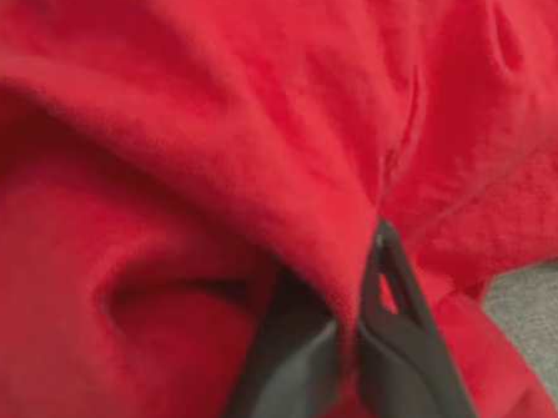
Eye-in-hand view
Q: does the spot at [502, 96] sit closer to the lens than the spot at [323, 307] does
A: no
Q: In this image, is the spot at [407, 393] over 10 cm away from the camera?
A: no
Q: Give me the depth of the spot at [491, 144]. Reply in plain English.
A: 10.9 cm from the camera.
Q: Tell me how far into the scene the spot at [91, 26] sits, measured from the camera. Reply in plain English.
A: About 8.6 cm from the camera.
